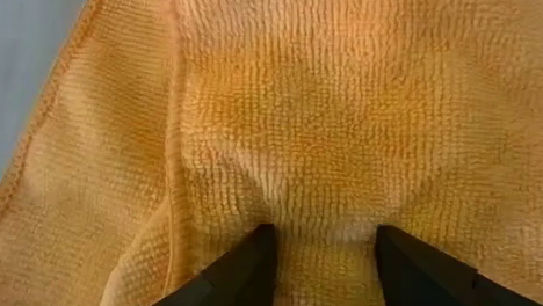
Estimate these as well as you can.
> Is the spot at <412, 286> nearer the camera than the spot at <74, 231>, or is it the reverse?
The spot at <412, 286> is in front.
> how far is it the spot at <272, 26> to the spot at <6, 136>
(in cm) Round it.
About 9 cm.
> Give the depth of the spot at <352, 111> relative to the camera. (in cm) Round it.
I'd estimate 11 cm.
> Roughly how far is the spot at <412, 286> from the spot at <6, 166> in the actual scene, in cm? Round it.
They're about 12 cm apart.
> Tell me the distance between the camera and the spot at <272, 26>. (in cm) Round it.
Its depth is about 12 cm.
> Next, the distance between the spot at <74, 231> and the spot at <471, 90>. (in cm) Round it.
Around 13 cm, point to point.
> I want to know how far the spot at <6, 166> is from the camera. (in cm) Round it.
The camera is 12 cm from the spot at <6, 166>.
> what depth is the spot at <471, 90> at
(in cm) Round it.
That's 11 cm.
